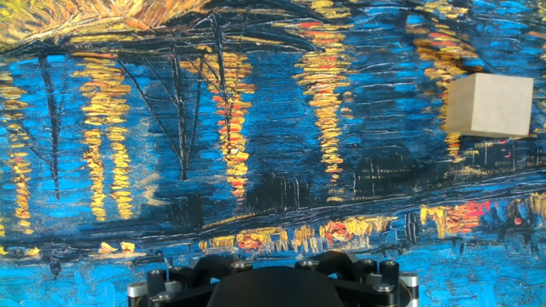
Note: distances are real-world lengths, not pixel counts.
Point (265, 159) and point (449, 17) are 10.6 inches apart.
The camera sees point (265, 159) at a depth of 17.7 inches.
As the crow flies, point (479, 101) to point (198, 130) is 11.9 inches.
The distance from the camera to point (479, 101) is 15.4 inches.
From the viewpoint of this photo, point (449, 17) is 17.6 inches away.
